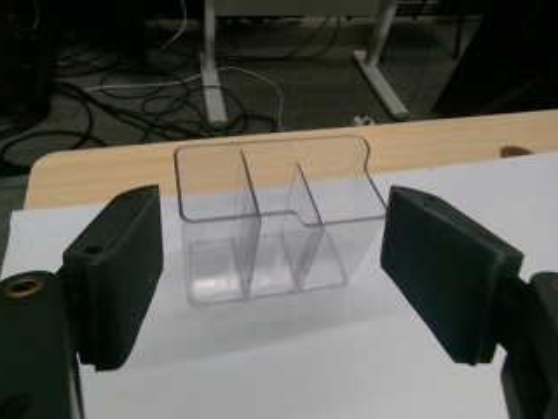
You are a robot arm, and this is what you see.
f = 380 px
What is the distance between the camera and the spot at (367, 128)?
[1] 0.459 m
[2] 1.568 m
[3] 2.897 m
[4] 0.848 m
1
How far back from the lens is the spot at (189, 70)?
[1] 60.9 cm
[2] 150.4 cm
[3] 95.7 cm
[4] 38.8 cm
2
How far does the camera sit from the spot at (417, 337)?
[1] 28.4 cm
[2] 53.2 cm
1
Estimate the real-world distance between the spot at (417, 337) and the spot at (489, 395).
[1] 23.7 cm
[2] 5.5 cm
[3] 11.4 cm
2
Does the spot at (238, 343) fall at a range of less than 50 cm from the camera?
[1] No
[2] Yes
2
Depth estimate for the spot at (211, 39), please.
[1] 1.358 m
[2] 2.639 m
1
